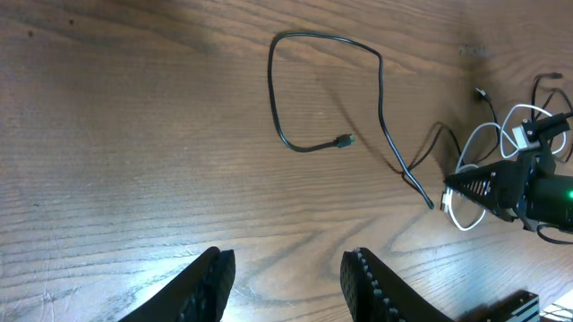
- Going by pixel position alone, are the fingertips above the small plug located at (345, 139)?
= no
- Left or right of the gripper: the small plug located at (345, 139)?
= right
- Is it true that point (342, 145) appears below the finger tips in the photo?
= no
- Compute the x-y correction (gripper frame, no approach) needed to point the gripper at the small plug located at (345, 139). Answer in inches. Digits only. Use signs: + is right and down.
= (3, 2)
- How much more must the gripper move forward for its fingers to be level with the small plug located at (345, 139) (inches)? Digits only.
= 9
